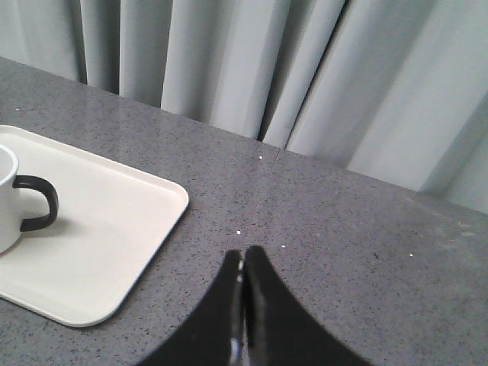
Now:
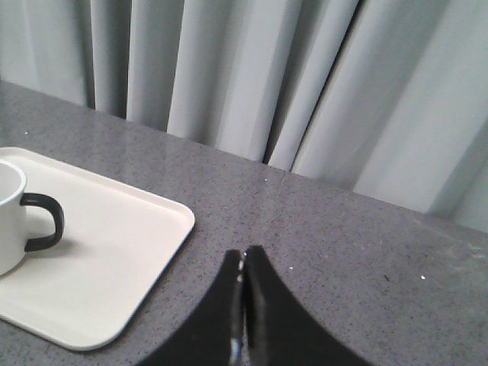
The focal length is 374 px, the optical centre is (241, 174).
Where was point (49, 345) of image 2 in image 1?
[47, 322]
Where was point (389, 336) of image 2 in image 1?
[375, 312]
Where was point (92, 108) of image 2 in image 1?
[84, 83]
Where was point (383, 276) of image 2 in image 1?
[373, 254]
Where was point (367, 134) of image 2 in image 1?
[363, 112]
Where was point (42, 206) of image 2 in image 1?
[35, 188]
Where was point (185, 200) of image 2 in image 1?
[179, 178]
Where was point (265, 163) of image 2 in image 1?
[260, 140]
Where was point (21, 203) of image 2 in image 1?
[14, 186]
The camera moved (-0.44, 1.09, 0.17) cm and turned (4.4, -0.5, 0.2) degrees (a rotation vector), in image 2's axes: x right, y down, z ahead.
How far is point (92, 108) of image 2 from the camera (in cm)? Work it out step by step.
Same point in image 1: (84, 83)
Lens distortion: small
With the camera's turn undone = (84, 83) rotated by (-4.4, 0.5, -0.2) degrees = (90, 114)
Disparity in y = 114 - 108 = 6 px, too small to triangulate
Estimated depth ≈ 72.0 cm
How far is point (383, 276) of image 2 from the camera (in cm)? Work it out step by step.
Same point in image 1: (373, 254)
Lens distortion: small
With the camera's turn undone = (373, 254) rotated by (-4.4, 0.5, -0.2) degrees = (380, 284)
Disparity in y = 284 - 276 = 8 px, too small to triangulate
Estimated depth ≈ 47.6 cm
